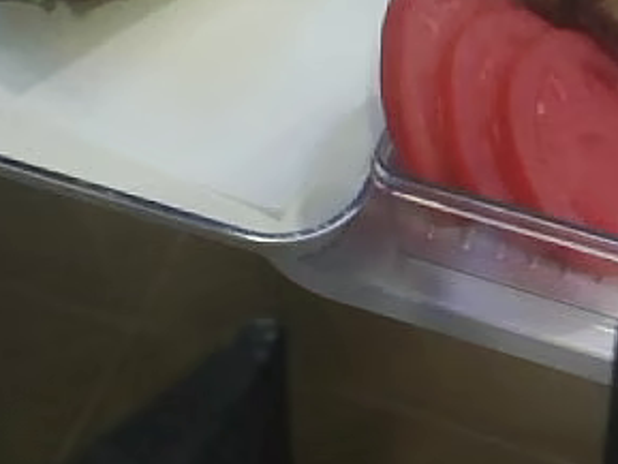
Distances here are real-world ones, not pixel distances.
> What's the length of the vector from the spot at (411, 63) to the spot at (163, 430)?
Approximately 212mm.
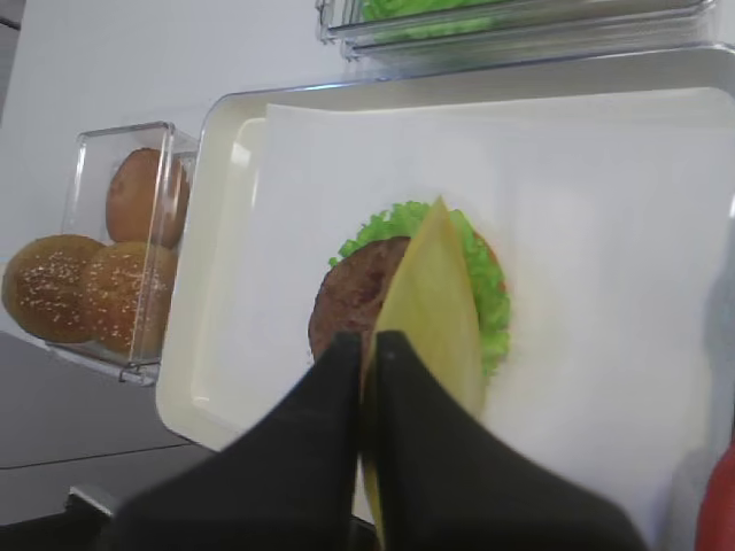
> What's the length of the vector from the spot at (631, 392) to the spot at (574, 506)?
Approximately 229mm.
